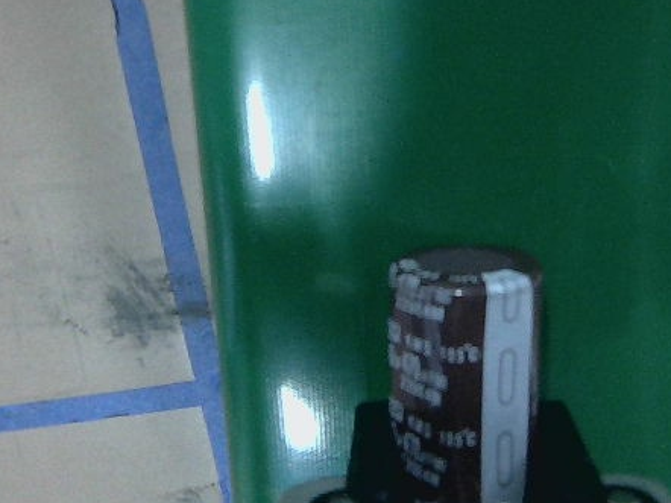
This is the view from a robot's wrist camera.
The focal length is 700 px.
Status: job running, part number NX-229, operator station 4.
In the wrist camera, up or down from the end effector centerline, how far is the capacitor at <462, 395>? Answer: Up 0.9 in
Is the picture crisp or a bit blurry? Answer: A bit blurry
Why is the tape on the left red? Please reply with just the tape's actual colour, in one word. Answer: Blue
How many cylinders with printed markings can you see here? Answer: Just one
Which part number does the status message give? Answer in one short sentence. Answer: The part number is NX-229.
